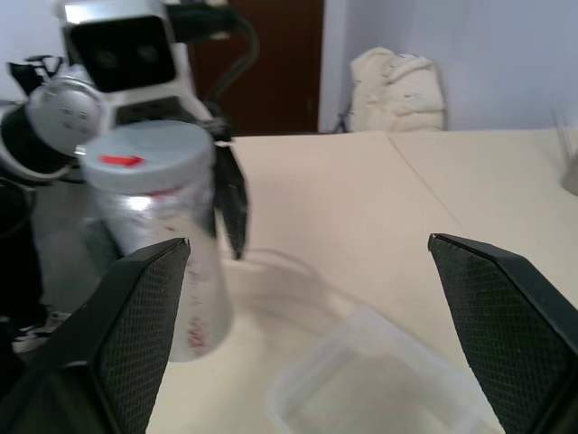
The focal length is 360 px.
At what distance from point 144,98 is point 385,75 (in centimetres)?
111.8

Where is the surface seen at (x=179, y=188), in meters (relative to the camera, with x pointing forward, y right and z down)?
(0.129, -0.037, -0.009)

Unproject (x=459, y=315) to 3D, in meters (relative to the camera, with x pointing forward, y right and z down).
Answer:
(0.087, 0.044, 0.025)

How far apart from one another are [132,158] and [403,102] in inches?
40.60

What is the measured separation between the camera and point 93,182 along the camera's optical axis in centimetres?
12.7

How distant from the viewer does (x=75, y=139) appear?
0.829 feet

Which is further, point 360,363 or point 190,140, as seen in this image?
point 360,363

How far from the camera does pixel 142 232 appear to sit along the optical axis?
0.132m

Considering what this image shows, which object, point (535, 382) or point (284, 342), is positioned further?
point (284, 342)

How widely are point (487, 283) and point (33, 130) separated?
29.5 cm

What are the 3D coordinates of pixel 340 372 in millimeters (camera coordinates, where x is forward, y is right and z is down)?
(282, 46, 126)

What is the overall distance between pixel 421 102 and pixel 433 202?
2.028 ft

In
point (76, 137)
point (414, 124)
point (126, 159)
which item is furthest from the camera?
point (414, 124)

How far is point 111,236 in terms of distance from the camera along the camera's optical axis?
0.448 feet

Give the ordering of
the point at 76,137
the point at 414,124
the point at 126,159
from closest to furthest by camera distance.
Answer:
the point at 126,159
the point at 76,137
the point at 414,124

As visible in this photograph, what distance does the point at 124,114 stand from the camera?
0.183 m

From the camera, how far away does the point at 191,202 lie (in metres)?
0.134

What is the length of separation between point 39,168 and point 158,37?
0.617 feet

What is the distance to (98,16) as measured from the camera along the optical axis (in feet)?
0.470

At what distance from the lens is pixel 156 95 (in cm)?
18.0

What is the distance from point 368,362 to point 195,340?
17.6cm

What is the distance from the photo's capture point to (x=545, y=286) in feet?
0.218

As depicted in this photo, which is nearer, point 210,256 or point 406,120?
point 210,256
